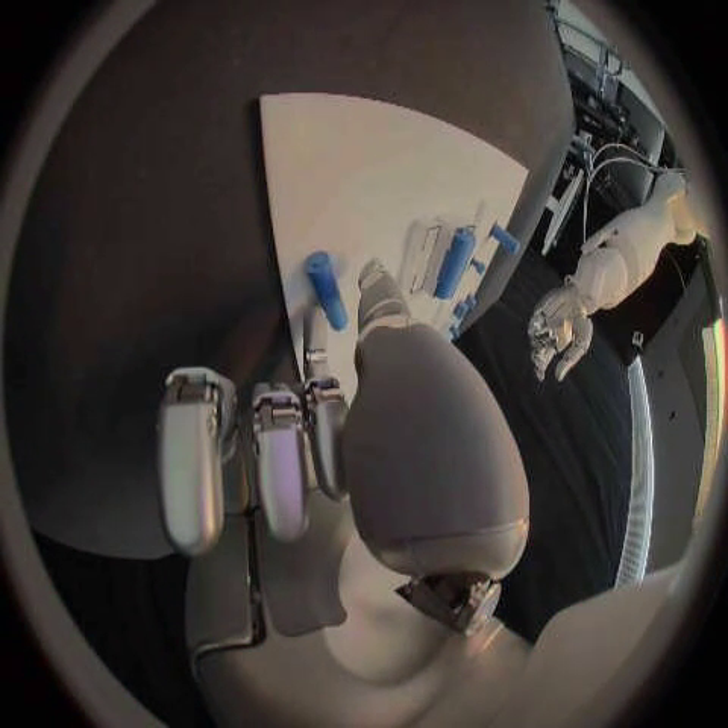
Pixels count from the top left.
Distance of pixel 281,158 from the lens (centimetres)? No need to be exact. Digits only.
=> 7
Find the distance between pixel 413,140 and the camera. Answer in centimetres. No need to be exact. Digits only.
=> 10
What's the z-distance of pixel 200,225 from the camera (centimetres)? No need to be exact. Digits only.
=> 7
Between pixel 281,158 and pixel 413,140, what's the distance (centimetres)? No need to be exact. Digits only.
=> 9
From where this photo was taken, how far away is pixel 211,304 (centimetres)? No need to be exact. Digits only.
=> 10
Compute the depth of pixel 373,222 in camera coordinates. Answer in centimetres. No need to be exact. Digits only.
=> 13
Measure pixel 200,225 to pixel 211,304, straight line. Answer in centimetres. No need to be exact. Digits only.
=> 4
